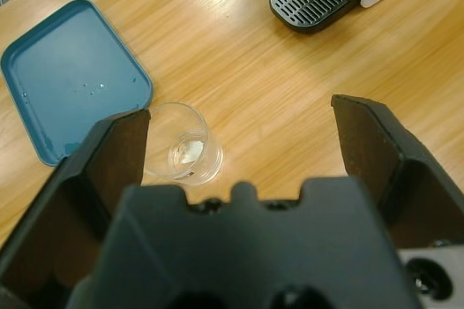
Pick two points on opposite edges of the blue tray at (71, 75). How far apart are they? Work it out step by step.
Physical span ~ 17.0 cm
Edges: (18, 112), (123, 44)
Apparent span = sqrt((123 - 18)**2 + (112 - 44)**2) = 125 px
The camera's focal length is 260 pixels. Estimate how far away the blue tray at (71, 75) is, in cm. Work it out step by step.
Distance from the camera = focal length * physical span / apparent span = 260 * 17.0 / 125 = 35.4 cm
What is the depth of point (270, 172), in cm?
29.6
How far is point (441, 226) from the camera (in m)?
0.07
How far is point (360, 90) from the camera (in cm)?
31.2
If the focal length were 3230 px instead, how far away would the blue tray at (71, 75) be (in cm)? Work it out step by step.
Distance from the camera = focal length * physical span / apparent span = 3230 * 17.0 / 125 = 439.3 cm
